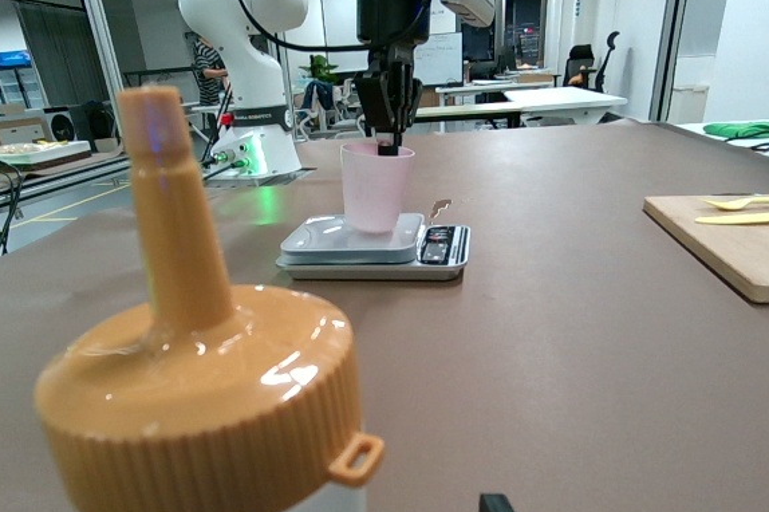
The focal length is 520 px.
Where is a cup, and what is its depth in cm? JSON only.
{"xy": [373, 178], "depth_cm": 53.7}
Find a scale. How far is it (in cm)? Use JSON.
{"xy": [326, 248], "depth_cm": 53.5}
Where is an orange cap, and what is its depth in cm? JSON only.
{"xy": [200, 412], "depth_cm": 6.9}
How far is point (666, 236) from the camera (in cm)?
60.7
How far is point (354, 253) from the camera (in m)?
0.53
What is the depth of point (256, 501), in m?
0.07
